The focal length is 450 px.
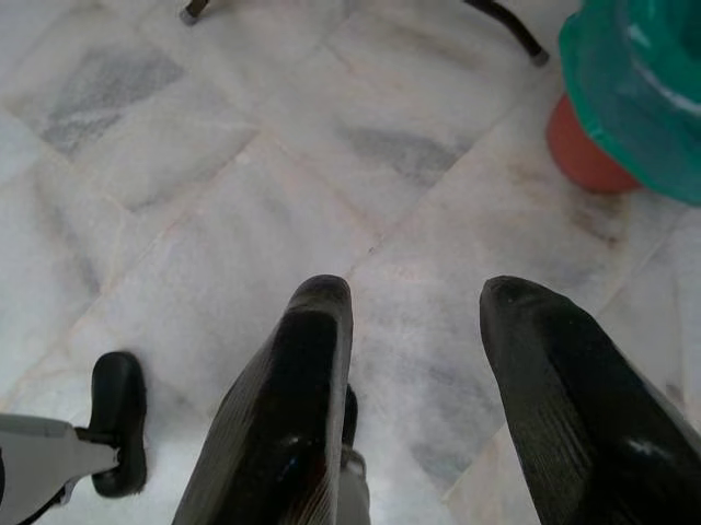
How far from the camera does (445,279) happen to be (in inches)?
26.32

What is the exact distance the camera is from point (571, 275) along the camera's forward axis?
66.9cm

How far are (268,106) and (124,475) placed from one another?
584mm

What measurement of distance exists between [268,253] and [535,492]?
62.7 centimetres

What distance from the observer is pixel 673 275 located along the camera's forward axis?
67.2cm

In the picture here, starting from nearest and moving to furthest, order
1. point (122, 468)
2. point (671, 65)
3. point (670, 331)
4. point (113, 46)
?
point (671, 65), point (122, 468), point (670, 331), point (113, 46)

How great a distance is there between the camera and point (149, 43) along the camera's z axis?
2.520 feet

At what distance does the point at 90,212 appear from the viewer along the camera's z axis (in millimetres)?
696

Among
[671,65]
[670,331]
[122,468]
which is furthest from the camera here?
[670,331]

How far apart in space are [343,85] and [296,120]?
10.2 centimetres

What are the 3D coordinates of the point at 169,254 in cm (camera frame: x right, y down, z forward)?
(-28.1, -0.5, 67.9)

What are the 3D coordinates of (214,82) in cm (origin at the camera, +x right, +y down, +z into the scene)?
(-23.4, -30.0, 74.7)

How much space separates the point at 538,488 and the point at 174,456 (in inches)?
26.14

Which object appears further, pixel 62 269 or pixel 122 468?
pixel 62 269

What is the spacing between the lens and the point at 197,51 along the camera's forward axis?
2.500 feet

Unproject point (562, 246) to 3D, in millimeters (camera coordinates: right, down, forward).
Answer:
(328, -17, 679)

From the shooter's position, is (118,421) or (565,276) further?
(565,276)

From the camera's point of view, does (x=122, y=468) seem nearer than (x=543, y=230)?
Yes

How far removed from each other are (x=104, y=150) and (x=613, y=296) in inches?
33.13

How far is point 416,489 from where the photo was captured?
0.599 m

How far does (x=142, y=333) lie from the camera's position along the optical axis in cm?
65.5

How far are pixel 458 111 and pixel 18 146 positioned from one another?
2.415 feet

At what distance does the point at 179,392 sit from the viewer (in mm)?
638
